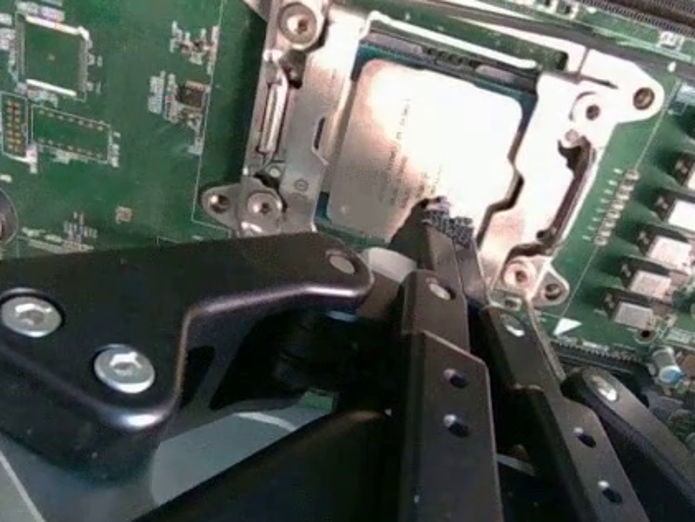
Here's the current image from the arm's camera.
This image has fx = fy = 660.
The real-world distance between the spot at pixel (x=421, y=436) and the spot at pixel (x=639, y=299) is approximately 4.8 inches.
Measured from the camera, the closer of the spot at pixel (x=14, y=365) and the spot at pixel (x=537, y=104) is the spot at pixel (x=14, y=365).
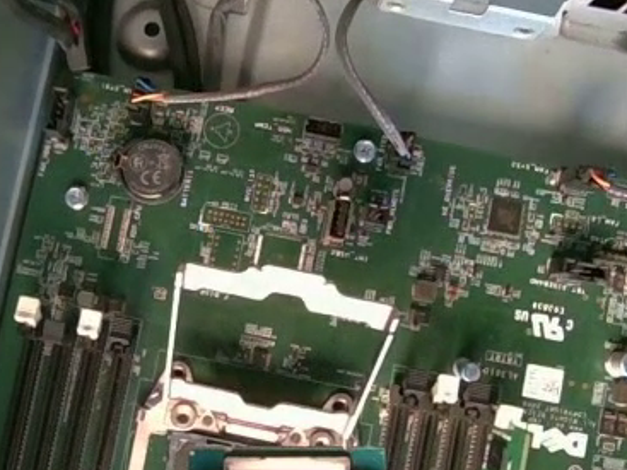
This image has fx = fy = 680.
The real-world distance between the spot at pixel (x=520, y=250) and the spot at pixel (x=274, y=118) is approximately 3.8 inches.
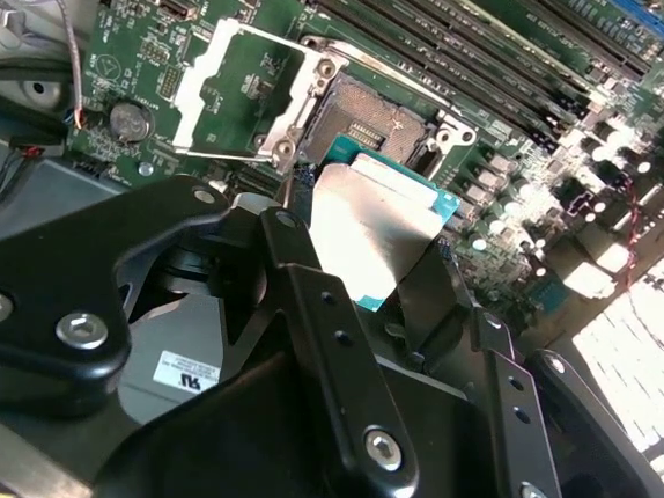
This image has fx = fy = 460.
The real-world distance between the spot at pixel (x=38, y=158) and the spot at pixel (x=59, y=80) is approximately 1.8 inches.
